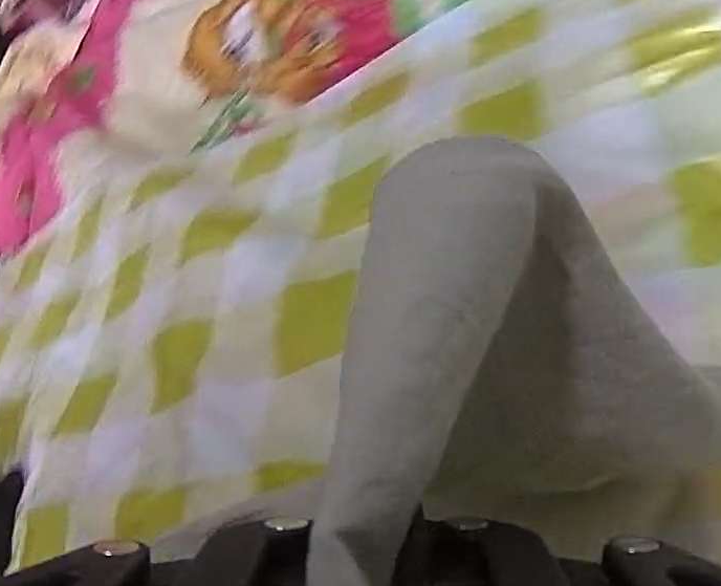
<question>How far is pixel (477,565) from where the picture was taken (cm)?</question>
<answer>around 9.0 cm</answer>
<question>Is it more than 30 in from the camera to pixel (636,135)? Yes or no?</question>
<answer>no</answer>
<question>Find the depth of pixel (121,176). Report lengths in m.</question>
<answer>around 0.742 m</answer>
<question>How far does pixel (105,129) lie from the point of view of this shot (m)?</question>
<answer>around 0.937 m</answer>
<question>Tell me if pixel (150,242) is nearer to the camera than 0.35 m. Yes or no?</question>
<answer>no</answer>
